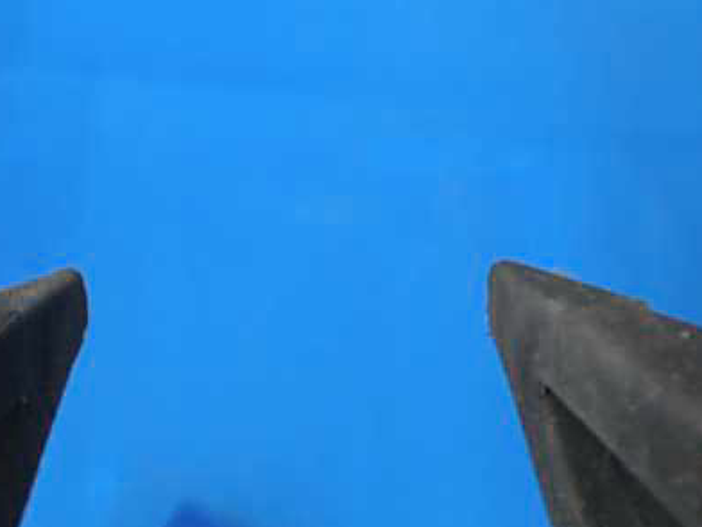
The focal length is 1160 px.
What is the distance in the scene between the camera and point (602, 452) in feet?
0.425

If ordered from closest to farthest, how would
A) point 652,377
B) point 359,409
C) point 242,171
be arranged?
point 652,377 → point 359,409 → point 242,171

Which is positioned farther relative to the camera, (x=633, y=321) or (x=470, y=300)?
(x=470, y=300)

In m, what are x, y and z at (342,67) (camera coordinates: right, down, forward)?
(-0.004, -0.093, 0.549)

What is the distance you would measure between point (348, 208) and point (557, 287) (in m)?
0.368

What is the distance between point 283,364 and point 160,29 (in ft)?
0.610

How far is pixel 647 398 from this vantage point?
103mm

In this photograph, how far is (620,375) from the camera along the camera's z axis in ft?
0.359

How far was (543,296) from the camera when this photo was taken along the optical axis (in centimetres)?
13.4

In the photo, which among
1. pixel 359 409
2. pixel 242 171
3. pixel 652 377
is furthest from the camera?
pixel 242 171

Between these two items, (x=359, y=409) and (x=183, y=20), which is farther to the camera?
(x=183, y=20)

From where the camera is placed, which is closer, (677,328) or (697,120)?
(677,328)

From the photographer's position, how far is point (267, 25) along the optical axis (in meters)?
0.557

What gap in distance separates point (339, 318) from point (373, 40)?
156 mm

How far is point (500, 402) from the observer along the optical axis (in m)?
0.464

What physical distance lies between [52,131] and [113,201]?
47 millimetres

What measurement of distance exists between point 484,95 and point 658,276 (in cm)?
11.7

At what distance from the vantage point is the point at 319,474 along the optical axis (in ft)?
1.434

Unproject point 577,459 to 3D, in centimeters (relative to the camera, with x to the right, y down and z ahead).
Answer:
(2.5, 2.2, 13.0)

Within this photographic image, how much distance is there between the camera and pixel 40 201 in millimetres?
486

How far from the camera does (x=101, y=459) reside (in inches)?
16.86

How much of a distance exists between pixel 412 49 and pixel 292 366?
0.602 ft

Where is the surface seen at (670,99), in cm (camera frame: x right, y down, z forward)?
(15.3, -7.9, 56.4)
